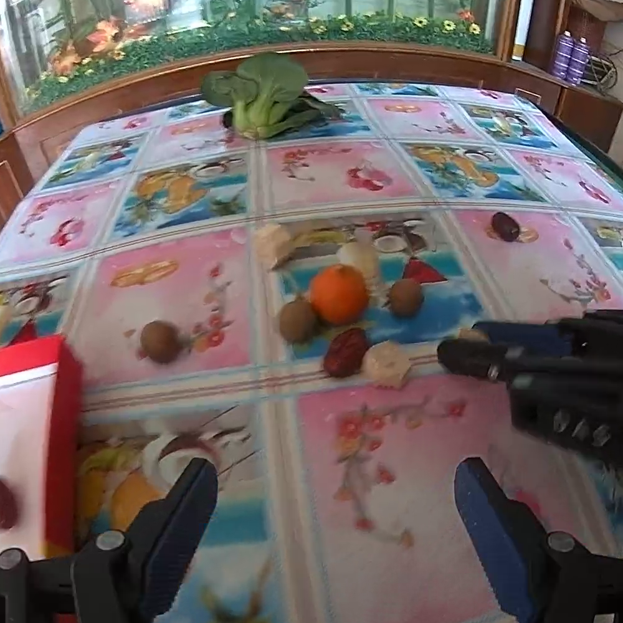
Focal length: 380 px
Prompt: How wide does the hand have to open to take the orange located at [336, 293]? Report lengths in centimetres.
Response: 3.1

